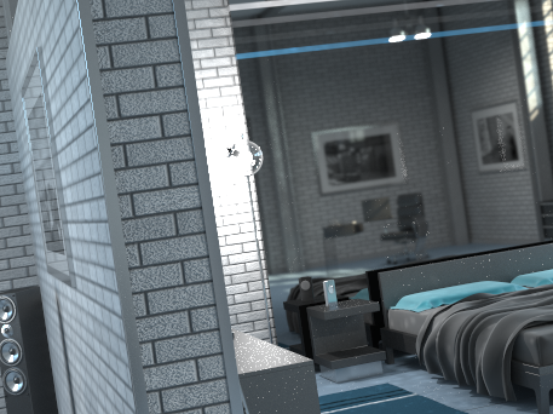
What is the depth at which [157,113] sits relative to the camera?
3.11m

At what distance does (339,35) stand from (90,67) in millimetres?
5003

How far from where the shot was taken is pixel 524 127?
8285mm

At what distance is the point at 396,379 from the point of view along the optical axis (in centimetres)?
718

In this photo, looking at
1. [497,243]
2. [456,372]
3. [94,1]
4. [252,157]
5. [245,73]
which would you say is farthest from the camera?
[497,243]

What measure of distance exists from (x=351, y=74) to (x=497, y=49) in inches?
47.6

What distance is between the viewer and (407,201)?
800 cm

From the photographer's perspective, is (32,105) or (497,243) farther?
(497,243)

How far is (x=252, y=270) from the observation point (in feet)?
25.7

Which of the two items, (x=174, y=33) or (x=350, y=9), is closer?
(x=174, y=33)

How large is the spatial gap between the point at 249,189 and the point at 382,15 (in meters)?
1.76

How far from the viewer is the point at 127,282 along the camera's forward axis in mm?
3074

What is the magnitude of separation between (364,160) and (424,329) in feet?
4.96

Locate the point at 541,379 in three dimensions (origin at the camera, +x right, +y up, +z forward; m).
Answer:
(1.39, -0.90, 5.65)

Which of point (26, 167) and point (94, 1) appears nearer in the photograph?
point (94, 1)

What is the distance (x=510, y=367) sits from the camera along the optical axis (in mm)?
5912

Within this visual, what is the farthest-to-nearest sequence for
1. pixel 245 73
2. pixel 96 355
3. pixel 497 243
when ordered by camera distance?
pixel 497 243 > pixel 245 73 > pixel 96 355

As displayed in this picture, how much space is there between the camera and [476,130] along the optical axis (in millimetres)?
8168

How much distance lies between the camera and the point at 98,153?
10.1ft

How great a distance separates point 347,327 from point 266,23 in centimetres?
226

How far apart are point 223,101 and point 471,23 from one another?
6.57 ft

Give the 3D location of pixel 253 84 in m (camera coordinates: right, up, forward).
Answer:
(-0.17, 0.88, 7.70)

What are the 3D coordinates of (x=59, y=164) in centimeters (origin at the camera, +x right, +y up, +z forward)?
(-89, 18, 440)
